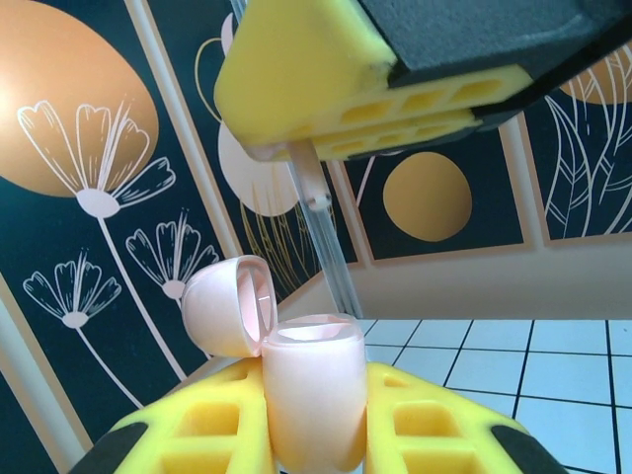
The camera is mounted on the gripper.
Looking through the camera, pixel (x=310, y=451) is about 0.07 m away.
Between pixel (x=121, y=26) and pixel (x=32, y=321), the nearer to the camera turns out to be pixel (x=32, y=321).
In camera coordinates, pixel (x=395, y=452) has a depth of 0.05 m.
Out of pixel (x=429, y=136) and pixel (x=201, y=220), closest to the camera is pixel (x=429, y=136).
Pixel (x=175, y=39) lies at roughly 0.68 m from the camera.
